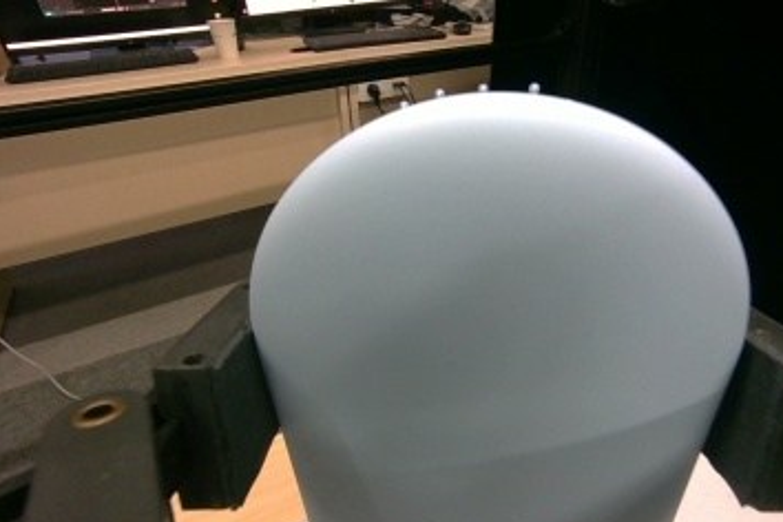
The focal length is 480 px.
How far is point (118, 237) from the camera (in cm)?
135.2
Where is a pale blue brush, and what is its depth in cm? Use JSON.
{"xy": [500, 321], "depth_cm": 6.6}
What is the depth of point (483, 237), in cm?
6.4
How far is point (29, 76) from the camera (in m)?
1.21
